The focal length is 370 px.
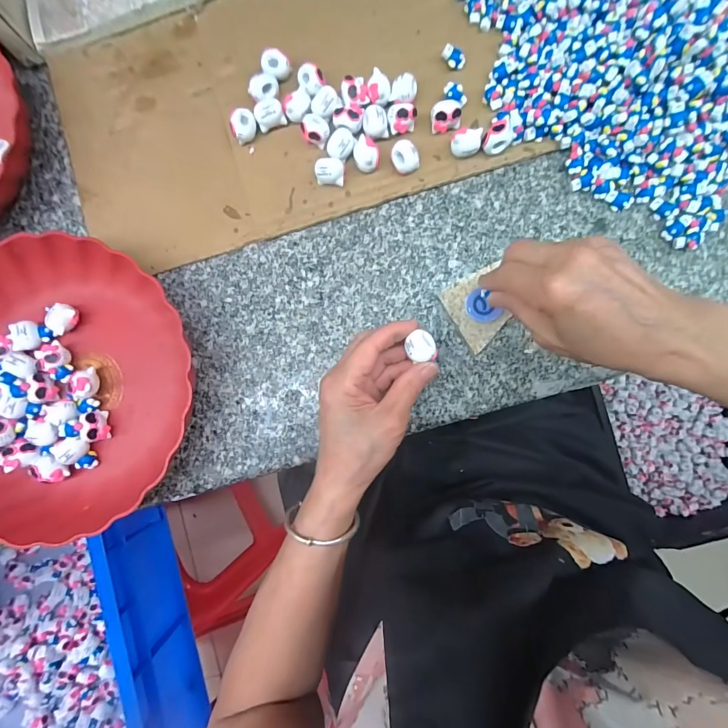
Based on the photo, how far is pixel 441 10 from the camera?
34.9 cm

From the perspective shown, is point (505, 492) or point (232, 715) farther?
point (505, 492)

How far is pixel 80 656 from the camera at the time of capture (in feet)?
1.836

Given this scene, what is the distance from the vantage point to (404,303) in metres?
0.341

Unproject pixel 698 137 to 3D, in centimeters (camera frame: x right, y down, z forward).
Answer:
(28.1, -19.1, 31.5)

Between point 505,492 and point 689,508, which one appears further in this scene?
point 689,508

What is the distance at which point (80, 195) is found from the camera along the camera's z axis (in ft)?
1.163

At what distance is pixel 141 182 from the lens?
1.145 ft

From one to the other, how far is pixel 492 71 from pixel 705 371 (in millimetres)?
304

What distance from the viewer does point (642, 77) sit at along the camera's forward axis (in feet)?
0.979

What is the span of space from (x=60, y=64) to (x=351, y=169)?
0.994ft

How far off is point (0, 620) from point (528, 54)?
0.996 metres

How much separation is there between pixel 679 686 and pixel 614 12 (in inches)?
18.77

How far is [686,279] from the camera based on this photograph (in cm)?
33.3

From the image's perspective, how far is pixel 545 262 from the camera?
0.233m

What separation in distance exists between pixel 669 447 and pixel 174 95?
1223 mm

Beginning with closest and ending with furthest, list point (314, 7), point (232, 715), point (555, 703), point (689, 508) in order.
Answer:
point (555, 703)
point (232, 715)
point (314, 7)
point (689, 508)

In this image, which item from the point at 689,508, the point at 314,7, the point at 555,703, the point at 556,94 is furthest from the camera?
the point at 689,508

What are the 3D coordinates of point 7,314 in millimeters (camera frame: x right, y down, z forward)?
(-328, -45, 346)

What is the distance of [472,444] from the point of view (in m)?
0.423

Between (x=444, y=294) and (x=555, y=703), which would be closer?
(x=555, y=703)

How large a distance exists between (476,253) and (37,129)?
43.5 cm

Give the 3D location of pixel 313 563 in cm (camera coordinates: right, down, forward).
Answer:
(-3.7, 14.8, 27.7)
